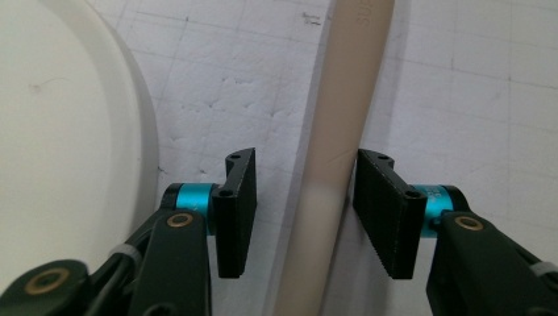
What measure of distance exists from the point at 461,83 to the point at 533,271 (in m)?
0.09

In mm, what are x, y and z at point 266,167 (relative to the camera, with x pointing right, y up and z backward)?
(-5, -4, -114)

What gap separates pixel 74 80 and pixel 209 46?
0.06 m

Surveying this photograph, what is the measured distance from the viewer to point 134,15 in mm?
131

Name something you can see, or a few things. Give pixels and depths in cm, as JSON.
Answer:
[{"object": "handle", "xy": [329, 163], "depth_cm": 9.1}]

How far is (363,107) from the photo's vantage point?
10.0cm

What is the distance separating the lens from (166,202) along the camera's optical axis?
0.07m

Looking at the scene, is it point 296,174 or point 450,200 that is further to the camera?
point 296,174

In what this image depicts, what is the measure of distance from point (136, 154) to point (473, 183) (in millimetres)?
130

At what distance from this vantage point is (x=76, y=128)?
0.352ft

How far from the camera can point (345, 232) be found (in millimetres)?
108

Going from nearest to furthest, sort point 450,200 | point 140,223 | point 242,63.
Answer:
point 450,200, point 140,223, point 242,63

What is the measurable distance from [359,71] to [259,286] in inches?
3.43

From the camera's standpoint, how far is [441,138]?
0.381 feet

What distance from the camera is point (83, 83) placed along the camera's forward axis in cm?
11.1

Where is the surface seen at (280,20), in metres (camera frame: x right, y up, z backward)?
(0.001, 0.063, -0.129)

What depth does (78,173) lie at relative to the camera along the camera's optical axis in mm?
103

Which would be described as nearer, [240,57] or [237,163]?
[237,163]
